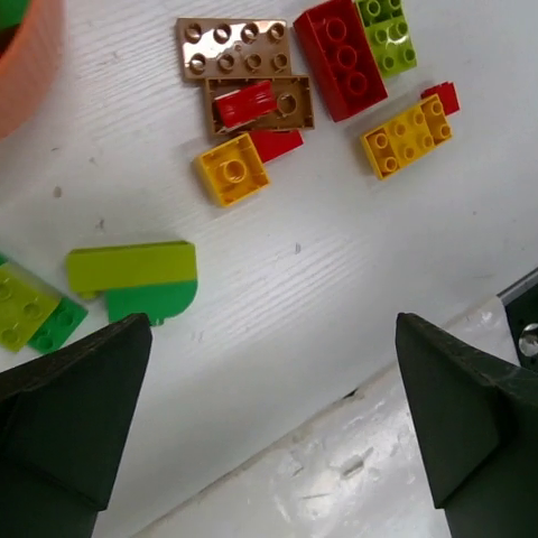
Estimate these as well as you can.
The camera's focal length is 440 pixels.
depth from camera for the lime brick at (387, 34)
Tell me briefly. It's roughly 265 millimeters from the lens.
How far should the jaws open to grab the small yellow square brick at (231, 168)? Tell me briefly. Probably around 35 millimeters.
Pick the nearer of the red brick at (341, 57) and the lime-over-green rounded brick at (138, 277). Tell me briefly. The lime-over-green rounded brick.
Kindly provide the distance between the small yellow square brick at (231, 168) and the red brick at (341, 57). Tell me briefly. Estimated: 98 millimeters.
